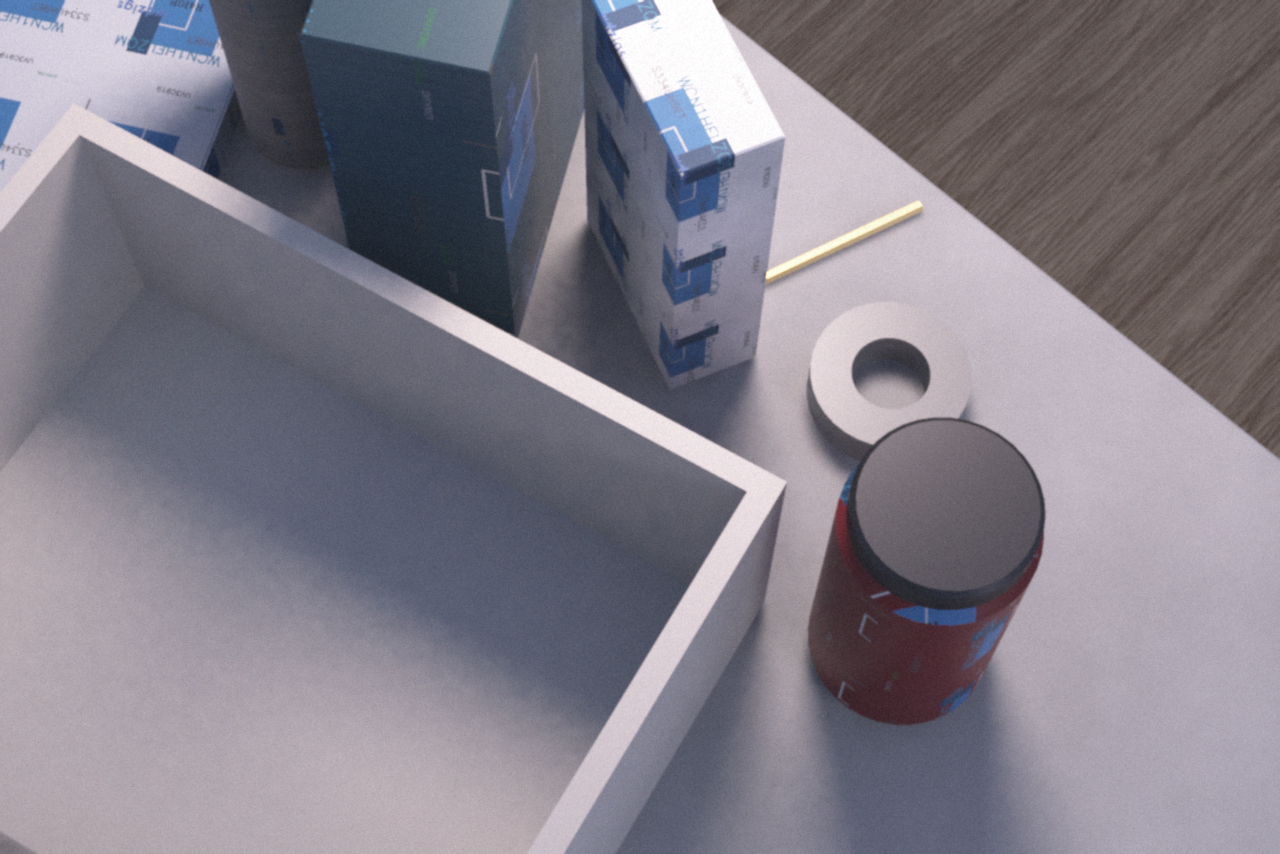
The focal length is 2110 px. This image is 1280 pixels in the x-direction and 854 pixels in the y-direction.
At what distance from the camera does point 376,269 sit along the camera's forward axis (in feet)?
2.473

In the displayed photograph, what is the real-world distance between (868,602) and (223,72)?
1.262ft

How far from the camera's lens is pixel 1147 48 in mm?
2049

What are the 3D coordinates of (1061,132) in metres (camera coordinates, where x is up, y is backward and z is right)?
(0.280, -2.009, 0.400)

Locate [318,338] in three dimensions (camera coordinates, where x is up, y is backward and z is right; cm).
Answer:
(3.4, -82.2, -12.5)

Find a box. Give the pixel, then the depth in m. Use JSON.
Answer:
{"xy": [680, 178], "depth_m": 0.716}

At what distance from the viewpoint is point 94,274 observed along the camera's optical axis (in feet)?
2.749

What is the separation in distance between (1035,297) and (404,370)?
27.2 centimetres

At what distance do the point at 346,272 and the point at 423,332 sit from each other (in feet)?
0.113

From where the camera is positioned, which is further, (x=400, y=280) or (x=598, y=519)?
(x=598, y=519)

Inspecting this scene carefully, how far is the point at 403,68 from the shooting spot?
70.4 cm

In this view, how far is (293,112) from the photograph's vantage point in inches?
34.07

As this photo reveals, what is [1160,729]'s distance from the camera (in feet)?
2.659

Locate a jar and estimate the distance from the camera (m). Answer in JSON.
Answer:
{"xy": [924, 569], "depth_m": 0.686}

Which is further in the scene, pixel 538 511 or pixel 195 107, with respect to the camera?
pixel 195 107

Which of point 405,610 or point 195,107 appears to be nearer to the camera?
point 405,610

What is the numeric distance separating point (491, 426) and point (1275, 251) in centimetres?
133.4

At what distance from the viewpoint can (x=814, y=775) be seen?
80.2 cm

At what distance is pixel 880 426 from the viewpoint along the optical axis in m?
0.841
